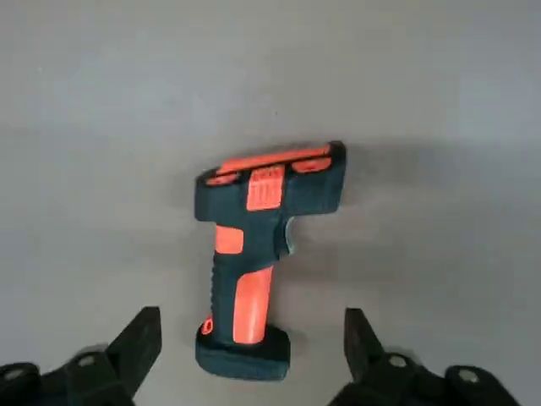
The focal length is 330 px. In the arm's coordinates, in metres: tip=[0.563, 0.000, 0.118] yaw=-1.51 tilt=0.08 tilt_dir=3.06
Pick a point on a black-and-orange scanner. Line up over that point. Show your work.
Black-and-orange scanner: at (252, 194)
Where the gripper would land: (263, 259)
Gap right in the picture ≈ -0.005 m
Gap up in the picture ≈ 0.047 m
Picture right, in the arm's axes = (cos(yaw), sin(yaw)) = (cos(-1.51), sin(-1.51)) = (0.061, -0.998)
Picture up, in the arm's axes = (-sin(yaw), cos(yaw)) = (0.998, 0.061)
Move = gap right · picture right + gap up · picture up = -0.005 · (0.061, -0.998) + 0.047 · (0.998, 0.061) = (0.047, 0.008) m
Goal = tip + move = (0.563, 0.000) + (0.047, 0.008) = (0.610, 0.008) m
Distance to move = √(0.047² + 0.008²) = 0.048 m
Already lined up (within 0.02 m)? 0.048 ≥ 0.02, so no
